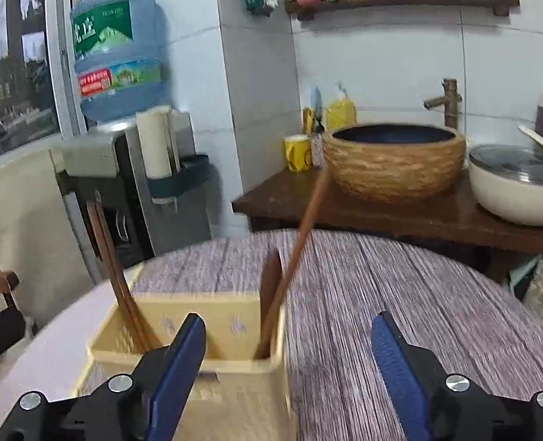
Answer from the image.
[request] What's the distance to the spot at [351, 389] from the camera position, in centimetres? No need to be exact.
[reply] About 31 cm
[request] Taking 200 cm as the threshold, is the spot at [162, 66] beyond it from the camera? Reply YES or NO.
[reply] NO
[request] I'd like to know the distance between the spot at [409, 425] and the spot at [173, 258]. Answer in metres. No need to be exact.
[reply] About 0.60 m
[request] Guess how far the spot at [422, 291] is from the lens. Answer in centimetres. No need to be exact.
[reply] About 44 cm
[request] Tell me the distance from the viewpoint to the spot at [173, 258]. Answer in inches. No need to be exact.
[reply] About 25 in
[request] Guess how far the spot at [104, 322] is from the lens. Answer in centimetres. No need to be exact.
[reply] About 23 cm
